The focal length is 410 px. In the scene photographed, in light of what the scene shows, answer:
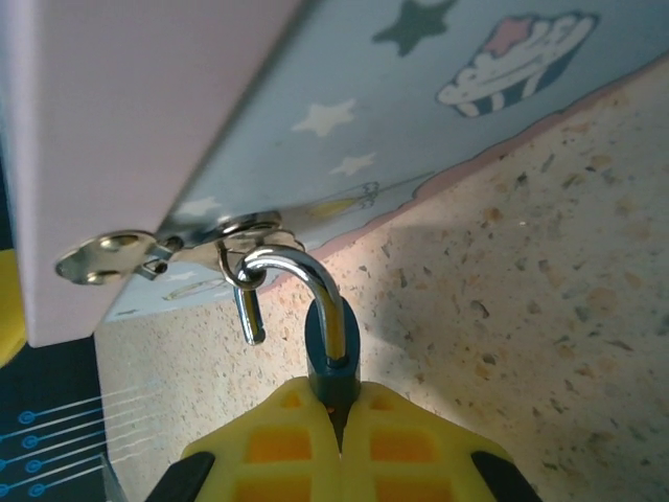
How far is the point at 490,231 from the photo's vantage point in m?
0.08

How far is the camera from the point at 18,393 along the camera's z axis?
57.6 centimetres

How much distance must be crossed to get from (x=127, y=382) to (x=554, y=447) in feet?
1.40

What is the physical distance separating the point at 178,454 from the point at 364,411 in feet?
0.86

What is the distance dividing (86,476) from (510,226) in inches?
30.40

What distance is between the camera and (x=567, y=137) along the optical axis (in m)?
0.07

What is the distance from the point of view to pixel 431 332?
0.10m

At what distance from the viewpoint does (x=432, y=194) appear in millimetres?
90

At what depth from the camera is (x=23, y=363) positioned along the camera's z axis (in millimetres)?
580

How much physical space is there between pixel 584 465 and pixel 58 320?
0.11 metres

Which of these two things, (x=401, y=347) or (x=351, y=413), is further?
(x=401, y=347)

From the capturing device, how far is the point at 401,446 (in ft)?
0.23

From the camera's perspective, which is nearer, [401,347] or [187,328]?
[401,347]

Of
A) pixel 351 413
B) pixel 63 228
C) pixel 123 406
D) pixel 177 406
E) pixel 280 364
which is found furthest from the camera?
pixel 123 406

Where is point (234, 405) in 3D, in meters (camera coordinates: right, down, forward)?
(-0.048, 0.071, 0.194)

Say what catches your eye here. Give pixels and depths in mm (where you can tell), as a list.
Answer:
- hasp [239,232]: 70 mm
- pale blue tin box [345,115]
- padlock [332,352]: 77 mm

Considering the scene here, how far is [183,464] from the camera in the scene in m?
0.06

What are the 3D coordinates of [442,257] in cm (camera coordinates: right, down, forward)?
(2.4, 0.1, 9.1)
